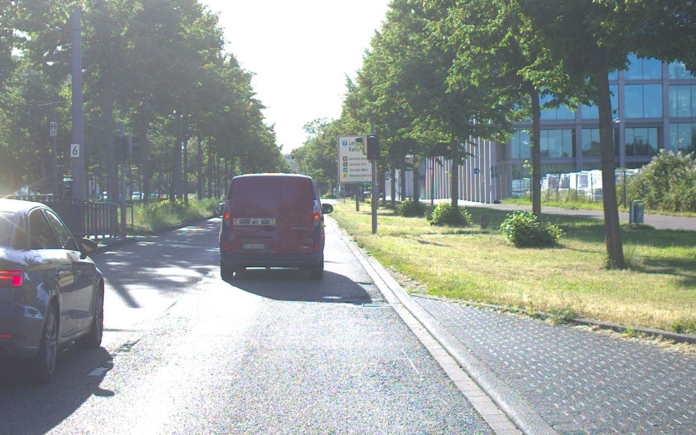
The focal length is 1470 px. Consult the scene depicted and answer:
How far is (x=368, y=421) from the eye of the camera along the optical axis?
32.6 ft

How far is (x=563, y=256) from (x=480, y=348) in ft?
65.1

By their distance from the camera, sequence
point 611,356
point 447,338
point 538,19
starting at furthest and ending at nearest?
1. point 538,19
2. point 447,338
3. point 611,356

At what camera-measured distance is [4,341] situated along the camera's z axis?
32.5ft

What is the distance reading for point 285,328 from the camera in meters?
16.7

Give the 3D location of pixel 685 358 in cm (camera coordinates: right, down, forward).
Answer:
(288, 120, 1264)

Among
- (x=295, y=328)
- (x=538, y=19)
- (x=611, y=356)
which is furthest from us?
(x=538, y=19)

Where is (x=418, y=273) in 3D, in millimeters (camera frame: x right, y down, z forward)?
(1234, 978, 25959)

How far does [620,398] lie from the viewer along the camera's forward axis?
34.4 feet

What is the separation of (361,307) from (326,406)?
9.70 meters

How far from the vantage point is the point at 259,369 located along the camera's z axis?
12.7 m

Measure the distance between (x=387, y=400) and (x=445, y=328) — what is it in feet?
18.6

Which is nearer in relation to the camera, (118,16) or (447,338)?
(447,338)

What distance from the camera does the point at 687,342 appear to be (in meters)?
13.3

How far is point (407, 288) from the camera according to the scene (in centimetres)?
2316

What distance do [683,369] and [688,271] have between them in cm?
1514

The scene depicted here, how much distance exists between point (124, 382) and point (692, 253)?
22.6 m

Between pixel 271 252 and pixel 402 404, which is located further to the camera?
pixel 271 252

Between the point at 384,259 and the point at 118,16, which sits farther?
the point at 118,16

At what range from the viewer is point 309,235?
23.8 metres

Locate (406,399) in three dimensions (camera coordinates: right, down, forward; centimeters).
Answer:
(43, 136, 1105)

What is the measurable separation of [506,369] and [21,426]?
4.46m

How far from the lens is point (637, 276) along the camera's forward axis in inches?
1042
